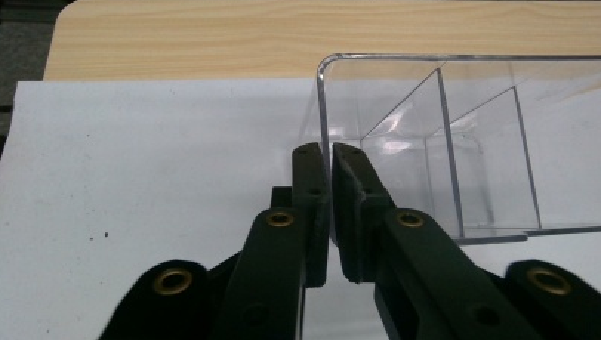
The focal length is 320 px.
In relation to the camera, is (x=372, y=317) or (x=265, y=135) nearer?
(x=372, y=317)

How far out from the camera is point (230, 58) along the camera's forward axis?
0.25m

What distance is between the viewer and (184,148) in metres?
0.20

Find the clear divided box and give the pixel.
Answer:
[464,139]

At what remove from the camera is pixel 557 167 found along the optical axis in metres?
0.22

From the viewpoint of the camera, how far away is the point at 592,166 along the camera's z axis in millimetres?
221

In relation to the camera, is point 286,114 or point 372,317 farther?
point 286,114

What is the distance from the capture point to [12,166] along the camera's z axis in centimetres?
18.6

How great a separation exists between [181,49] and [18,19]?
3.540 ft

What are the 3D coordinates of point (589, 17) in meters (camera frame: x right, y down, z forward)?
(0.277, -0.146, 0.302)

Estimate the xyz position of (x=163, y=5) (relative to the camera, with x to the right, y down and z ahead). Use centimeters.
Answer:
(-11.2, -13.5, 26.1)

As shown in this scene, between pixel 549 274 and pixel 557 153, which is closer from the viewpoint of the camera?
pixel 549 274

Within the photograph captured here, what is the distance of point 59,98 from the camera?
204 millimetres

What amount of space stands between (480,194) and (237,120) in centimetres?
16.6

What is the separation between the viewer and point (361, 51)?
0.861 ft

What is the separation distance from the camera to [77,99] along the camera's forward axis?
0.670 feet

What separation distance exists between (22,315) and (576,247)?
1.038ft

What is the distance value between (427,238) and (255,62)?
216mm
